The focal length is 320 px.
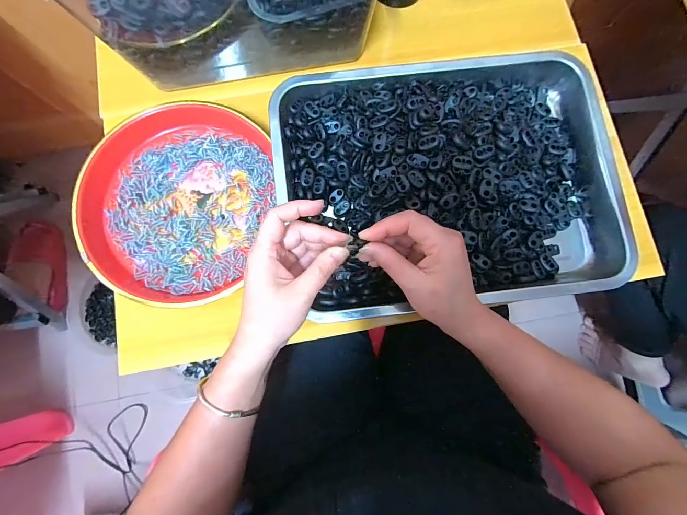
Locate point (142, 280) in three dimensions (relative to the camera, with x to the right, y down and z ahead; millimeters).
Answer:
(-214, 25, 341)

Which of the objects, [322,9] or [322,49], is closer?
[322,9]

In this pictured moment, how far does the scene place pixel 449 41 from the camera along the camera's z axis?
0.52 meters

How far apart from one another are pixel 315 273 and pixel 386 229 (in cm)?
6.6

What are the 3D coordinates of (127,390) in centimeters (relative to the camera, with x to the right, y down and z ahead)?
(-53.9, 33.4, 80.4)

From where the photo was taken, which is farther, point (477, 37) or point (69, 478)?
point (69, 478)

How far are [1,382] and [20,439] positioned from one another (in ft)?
2.04

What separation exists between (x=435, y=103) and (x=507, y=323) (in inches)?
9.23

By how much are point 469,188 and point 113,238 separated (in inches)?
14.97

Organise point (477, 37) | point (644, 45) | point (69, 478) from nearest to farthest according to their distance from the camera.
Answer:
point (477, 37) < point (644, 45) < point (69, 478)

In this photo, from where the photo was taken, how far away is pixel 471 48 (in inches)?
20.39

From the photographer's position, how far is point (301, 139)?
0.35 meters

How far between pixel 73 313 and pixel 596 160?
1.06m

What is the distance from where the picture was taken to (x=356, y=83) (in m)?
0.37

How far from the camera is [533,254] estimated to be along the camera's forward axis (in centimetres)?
34.4

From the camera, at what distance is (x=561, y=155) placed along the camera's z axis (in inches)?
14.47

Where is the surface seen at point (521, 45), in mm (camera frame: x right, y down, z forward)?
(266, -318, 481)

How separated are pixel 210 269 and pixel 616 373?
40.67 inches

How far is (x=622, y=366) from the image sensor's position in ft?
2.50

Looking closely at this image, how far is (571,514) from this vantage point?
26.0 cm

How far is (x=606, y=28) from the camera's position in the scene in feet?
2.43

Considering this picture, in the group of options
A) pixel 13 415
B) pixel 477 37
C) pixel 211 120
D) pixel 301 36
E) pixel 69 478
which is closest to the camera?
pixel 301 36

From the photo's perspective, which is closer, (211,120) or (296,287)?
(296,287)
